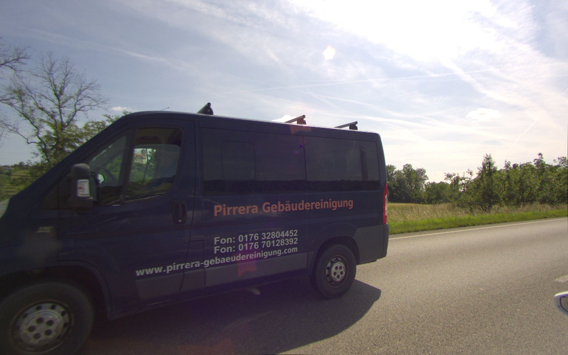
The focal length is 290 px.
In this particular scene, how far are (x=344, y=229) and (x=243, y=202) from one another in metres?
1.45

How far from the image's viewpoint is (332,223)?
374 centimetres

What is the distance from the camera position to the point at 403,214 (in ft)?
14.5

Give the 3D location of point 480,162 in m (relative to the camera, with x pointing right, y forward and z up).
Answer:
(14.97, 22.41, 1.28)

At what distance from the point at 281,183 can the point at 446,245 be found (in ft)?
17.6

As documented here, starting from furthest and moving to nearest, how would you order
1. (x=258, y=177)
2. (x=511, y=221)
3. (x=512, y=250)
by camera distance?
(x=511, y=221)
(x=512, y=250)
(x=258, y=177)

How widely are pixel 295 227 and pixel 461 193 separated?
26.0m

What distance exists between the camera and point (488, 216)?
12.2 meters

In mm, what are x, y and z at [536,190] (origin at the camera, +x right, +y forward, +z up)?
(22637, 26355, -899)

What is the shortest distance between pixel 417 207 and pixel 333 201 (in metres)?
1.76

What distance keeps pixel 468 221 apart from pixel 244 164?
10.4 m

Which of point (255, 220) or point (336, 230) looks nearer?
point (255, 220)

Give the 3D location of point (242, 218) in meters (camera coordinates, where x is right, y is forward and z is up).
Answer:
(-0.46, 3.06, -0.39)

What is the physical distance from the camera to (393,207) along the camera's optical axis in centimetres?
433

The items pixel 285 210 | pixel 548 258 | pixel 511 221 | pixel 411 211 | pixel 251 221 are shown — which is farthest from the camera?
pixel 511 221

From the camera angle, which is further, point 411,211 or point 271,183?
point 411,211

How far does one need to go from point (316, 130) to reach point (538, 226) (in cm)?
1072

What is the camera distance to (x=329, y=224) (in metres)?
3.67

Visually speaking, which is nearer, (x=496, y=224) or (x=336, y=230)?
(x=336, y=230)

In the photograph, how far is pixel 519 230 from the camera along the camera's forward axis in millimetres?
9180

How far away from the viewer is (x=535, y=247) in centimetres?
672

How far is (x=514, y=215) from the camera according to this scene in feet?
43.1

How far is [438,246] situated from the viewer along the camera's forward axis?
22.4 ft
